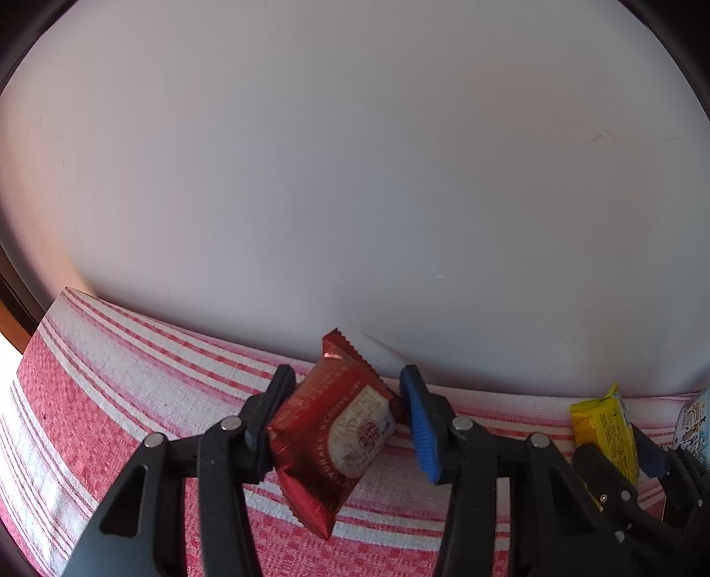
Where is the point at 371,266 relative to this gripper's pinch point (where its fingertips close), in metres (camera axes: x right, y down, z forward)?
(0.012, -0.052, 0.007)

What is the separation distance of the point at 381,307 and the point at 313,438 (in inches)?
3.42

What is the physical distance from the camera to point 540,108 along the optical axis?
0.076 meters

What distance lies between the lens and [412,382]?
10.6 centimetres

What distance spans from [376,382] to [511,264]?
89mm

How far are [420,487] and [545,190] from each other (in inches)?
6.15

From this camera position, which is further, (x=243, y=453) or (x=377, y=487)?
(x=377, y=487)

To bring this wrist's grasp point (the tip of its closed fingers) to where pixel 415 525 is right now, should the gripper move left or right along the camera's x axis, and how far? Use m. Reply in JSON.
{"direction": "right", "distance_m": 0.033}

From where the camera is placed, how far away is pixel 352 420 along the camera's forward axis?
0.286 ft

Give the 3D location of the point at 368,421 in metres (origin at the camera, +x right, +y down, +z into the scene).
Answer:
(0.007, 0.043, 0.091)

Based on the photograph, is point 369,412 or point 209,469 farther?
point 369,412

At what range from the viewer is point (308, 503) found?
6.7cm

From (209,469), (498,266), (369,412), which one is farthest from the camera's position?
(498,266)

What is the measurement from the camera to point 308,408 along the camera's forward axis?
83 millimetres

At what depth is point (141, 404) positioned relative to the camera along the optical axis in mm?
123

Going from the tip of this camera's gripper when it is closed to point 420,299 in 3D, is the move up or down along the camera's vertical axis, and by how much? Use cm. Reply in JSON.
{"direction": "up", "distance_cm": 3.6}

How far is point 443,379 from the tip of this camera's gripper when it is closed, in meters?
0.075

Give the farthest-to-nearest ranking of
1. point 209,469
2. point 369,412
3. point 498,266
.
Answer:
1. point 498,266
2. point 369,412
3. point 209,469

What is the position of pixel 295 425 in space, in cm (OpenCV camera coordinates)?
(-1.6, 3.9, 7.7)

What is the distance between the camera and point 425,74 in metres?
0.084

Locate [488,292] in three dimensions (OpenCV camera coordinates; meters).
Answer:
(0.074, -0.004, 0.129)

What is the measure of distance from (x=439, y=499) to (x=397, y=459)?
0.107ft

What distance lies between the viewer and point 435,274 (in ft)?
0.432

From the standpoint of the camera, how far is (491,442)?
2.47 inches

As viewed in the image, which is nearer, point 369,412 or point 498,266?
point 369,412

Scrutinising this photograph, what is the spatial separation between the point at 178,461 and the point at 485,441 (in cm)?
9.0

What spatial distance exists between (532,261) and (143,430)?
235mm
